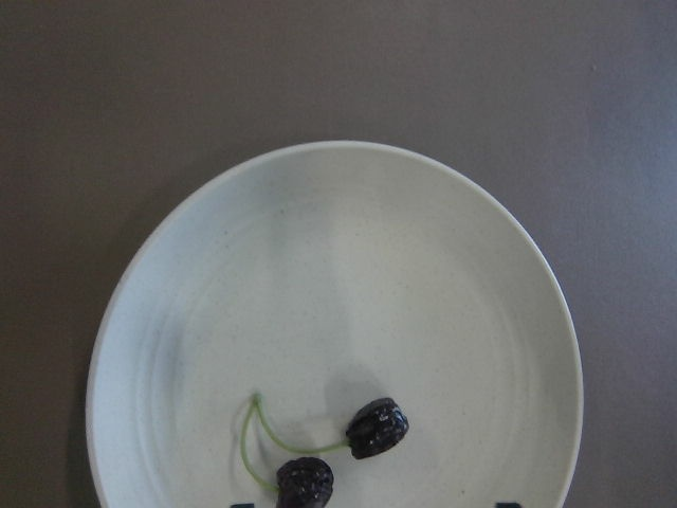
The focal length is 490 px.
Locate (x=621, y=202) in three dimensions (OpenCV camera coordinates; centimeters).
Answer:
(15.0, -2.9, 26.1)

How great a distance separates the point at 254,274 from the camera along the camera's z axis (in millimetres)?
216

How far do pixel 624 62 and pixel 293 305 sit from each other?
0.740ft

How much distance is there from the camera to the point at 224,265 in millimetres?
212

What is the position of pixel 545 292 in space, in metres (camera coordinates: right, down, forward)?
(0.092, 0.016, 0.219)

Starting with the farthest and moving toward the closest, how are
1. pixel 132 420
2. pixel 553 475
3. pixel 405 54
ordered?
pixel 405 54 > pixel 553 475 > pixel 132 420

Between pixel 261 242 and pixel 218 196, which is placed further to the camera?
pixel 261 242

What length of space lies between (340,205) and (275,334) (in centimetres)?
6.4

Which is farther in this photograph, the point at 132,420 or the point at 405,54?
the point at 405,54

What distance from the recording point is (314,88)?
0.232 meters

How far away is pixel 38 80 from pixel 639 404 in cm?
32.0

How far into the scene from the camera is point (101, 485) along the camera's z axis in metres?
0.176

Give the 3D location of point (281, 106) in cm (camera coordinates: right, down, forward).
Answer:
(-2.6, -7.0, 22.8)

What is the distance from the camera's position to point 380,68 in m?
0.240

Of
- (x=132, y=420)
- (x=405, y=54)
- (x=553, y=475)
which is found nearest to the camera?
(x=132, y=420)

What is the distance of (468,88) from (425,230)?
3.12 inches

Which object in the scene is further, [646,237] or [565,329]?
[646,237]

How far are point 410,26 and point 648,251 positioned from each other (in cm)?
17.1

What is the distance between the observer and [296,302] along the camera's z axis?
0.716 feet

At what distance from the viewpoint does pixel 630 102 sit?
269 millimetres

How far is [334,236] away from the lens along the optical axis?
224 mm

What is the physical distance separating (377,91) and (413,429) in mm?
159

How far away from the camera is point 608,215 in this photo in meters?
0.258
